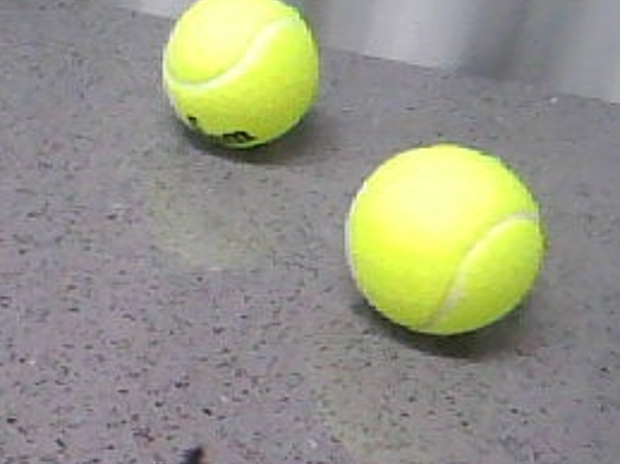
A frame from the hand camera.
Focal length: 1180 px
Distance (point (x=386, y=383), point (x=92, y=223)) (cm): 12.9
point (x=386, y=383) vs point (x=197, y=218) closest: point (x=386, y=383)
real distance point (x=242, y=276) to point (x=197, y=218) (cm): 4.0
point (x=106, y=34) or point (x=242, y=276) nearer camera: point (x=242, y=276)
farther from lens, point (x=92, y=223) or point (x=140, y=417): point (x=92, y=223)
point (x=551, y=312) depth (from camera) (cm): 46.4
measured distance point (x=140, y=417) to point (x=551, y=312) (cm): 17.8
